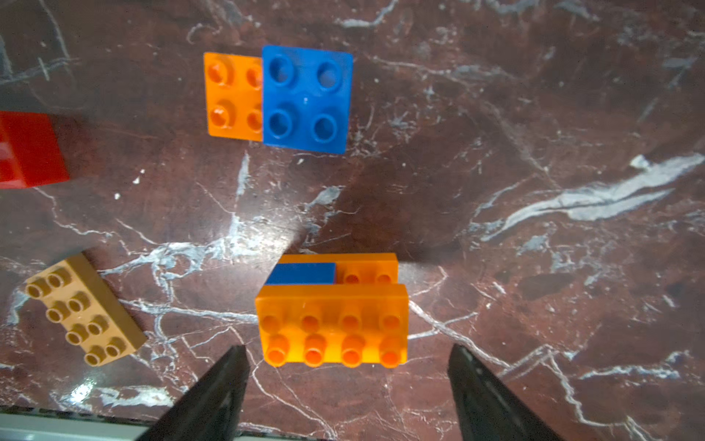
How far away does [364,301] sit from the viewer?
9.9 centimetres

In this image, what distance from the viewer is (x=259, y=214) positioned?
13.4cm

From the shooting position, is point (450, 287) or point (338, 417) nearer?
point (450, 287)

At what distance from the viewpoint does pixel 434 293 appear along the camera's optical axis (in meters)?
0.143

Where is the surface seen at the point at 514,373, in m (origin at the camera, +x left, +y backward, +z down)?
(-0.107, -0.157, 0.093)

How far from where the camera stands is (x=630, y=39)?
104mm

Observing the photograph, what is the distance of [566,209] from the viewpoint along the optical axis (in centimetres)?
12.6

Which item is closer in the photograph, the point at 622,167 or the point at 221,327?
the point at 622,167

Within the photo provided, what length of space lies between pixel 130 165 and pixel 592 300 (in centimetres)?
26.2

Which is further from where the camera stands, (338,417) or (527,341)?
(338,417)

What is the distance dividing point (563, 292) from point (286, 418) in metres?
0.194

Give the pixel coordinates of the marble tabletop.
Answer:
[237, 237]

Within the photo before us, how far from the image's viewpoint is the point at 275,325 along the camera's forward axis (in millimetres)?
102

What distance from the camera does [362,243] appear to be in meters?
0.136

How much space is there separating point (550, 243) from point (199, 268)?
0.196m

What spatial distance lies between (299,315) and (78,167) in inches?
5.54

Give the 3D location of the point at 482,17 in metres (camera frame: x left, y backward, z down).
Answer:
(-0.058, -0.105, -0.078)

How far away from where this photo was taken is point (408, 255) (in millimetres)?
137

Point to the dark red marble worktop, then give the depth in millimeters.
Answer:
[553,114], 114 millimeters
